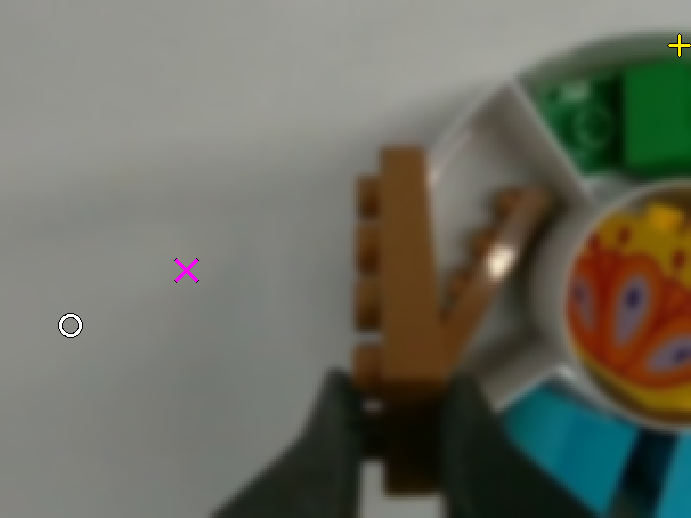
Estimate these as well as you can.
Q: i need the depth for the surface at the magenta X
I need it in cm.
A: 33.0 cm
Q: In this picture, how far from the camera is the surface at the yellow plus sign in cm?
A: 22.7 cm
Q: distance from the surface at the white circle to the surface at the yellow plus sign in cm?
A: 24.5 cm
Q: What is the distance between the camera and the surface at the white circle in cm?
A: 33.5 cm
